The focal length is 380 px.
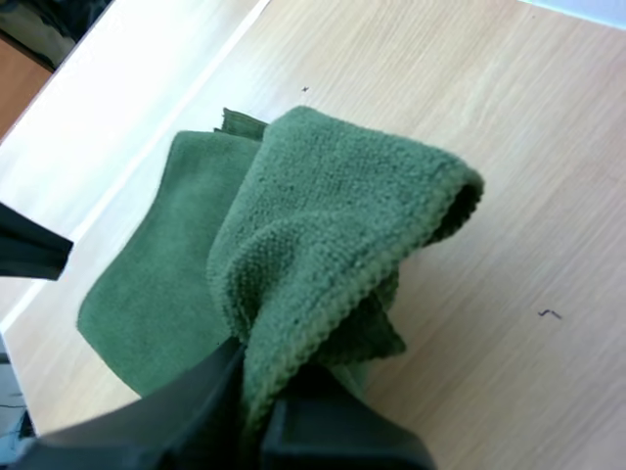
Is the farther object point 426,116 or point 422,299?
point 426,116

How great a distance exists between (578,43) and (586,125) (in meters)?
0.05

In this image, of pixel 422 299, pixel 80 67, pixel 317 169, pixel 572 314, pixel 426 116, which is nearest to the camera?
pixel 317 169

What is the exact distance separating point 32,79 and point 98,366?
2.19 m

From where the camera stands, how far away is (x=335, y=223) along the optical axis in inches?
3.46

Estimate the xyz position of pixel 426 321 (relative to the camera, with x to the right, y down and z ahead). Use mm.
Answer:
(58, 44, 202)

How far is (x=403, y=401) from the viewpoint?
0.20 m

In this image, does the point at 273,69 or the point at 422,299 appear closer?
the point at 422,299

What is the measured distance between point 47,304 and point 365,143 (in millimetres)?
359

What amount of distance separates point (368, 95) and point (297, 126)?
164 millimetres

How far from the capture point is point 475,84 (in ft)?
0.75

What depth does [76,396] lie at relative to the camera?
0.945 feet

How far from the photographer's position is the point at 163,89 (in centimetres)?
35.2

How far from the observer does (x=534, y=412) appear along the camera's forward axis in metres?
0.17

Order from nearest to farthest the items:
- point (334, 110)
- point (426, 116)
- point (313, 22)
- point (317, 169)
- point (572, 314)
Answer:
point (317, 169)
point (572, 314)
point (426, 116)
point (334, 110)
point (313, 22)

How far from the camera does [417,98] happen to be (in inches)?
9.52

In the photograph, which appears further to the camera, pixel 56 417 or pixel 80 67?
pixel 80 67

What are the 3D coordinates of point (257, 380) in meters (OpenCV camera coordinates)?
(-0.013, 0.031, 0.082)

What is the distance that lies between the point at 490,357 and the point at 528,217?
0.244ft

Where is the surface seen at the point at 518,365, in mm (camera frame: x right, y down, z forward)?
(96, 61, 179)

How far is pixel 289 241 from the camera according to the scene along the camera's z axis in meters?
0.09

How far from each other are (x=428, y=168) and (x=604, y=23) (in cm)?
21.2

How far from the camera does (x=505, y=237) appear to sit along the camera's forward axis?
198 millimetres
